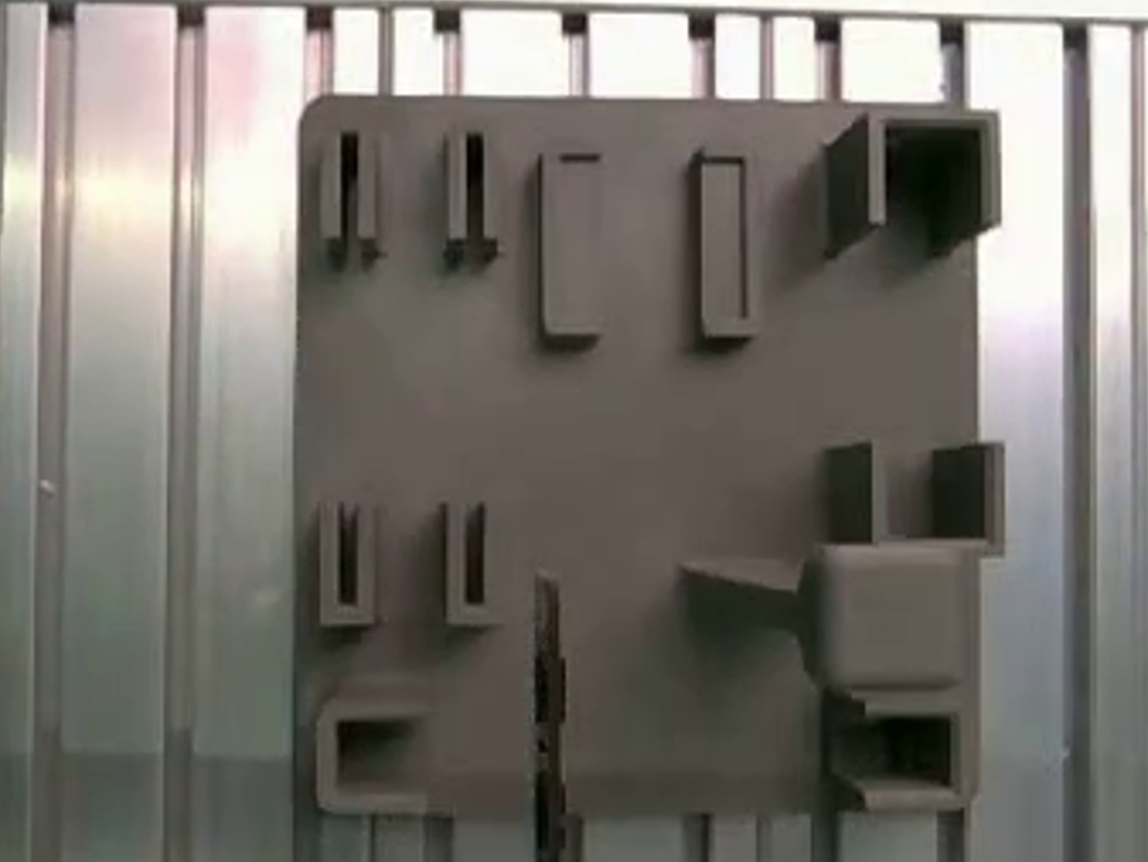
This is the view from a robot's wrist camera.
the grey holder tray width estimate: 201 mm
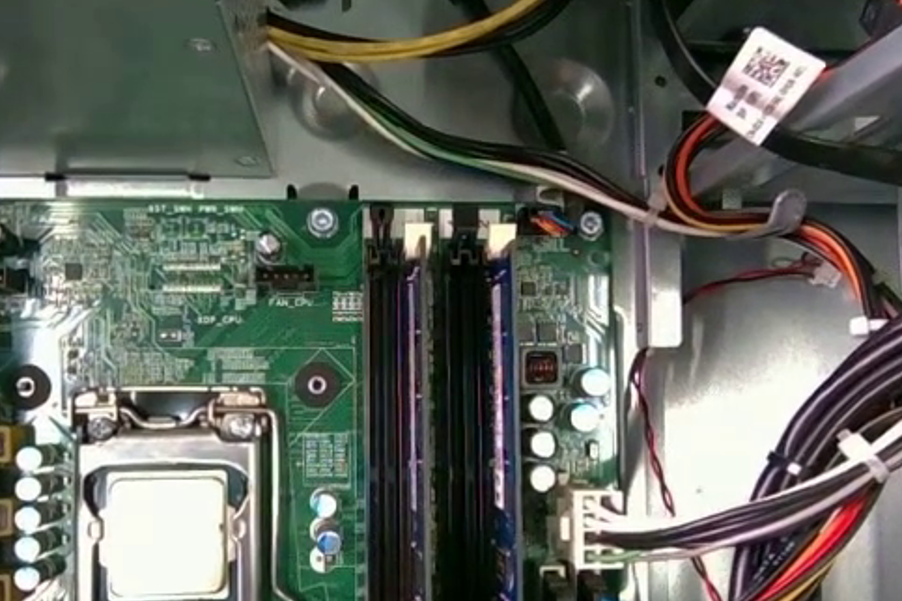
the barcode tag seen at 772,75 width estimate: 13 mm
